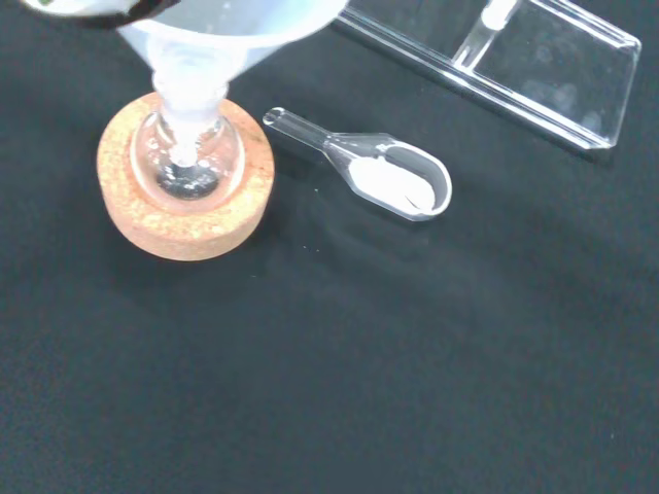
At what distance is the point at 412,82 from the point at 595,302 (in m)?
0.163

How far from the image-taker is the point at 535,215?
363 mm

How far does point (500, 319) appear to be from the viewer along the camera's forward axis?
0.335 metres

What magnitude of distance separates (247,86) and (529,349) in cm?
20.7

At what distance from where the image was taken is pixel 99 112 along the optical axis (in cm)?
31.8

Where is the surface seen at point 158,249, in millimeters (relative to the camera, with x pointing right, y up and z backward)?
(-81, -1, -293)

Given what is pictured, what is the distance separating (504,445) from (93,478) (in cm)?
19.0

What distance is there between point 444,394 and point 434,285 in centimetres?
5.6

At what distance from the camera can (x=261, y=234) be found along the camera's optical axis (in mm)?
318

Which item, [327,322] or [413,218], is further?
[413,218]

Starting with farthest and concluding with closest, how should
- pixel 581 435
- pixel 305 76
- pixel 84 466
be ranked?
pixel 305 76, pixel 581 435, pixel 84 466

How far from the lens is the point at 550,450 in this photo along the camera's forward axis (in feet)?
1.039

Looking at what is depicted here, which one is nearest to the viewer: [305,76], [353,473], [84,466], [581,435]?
[84,466]

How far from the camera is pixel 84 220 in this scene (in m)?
0.298

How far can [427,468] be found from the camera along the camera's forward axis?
0.298 meters

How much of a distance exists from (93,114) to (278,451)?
188 millimetres

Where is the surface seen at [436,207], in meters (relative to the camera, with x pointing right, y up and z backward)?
(0.056, 0.022, -0.339)

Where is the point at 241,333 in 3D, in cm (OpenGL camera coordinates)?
(-4.3, -4.1, -29.8)

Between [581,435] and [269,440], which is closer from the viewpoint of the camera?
[269,440]

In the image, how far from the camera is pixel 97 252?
295 mm

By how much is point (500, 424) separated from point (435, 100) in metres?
0.186

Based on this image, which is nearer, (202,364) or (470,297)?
(202,364)

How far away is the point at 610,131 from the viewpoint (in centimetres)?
39.8
